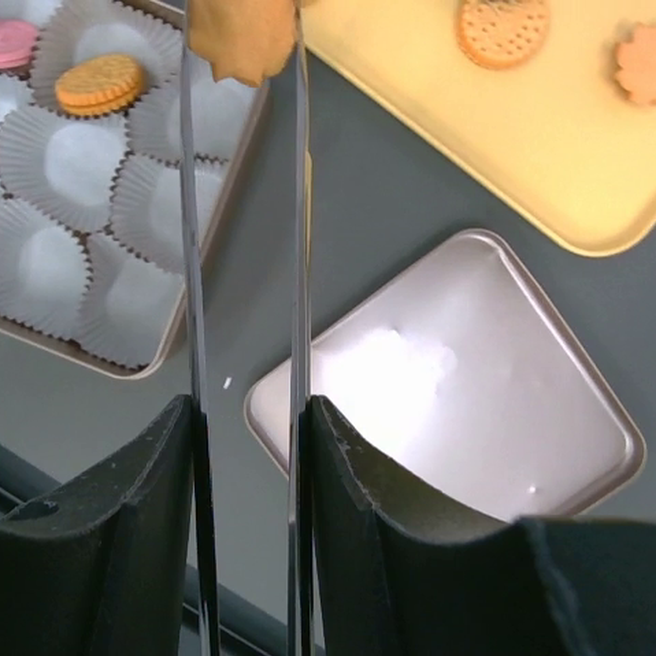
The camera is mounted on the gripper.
Q1. If the photo were mistakenly rotated 180 degrees and then flipped left-to-right, which side of centre would the orange cookie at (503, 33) be on, right or left?
A1. Right

Q2. If we cropped this photo down to only its right half, would the orange cookie still be in it?
A2. Yes

